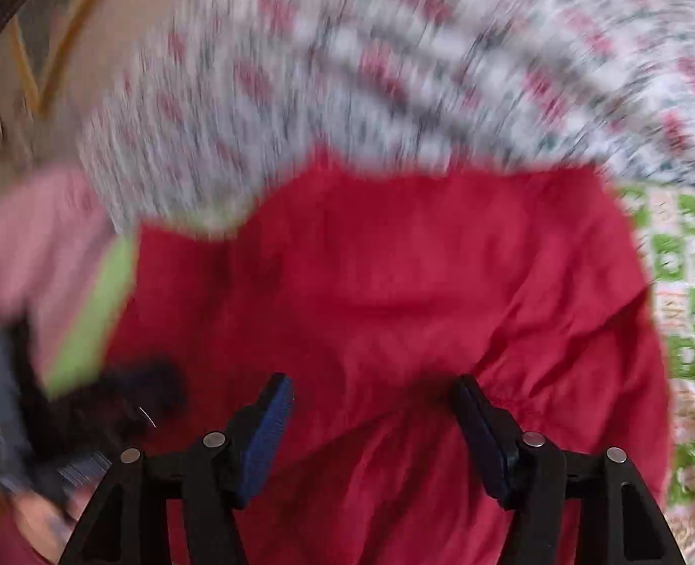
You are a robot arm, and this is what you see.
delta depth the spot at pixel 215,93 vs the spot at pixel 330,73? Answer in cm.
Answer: around 4.3 centimeters
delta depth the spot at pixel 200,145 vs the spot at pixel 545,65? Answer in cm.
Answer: around 18.6 centimeters
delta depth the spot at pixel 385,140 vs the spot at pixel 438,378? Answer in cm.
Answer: around 14.8 centimeters
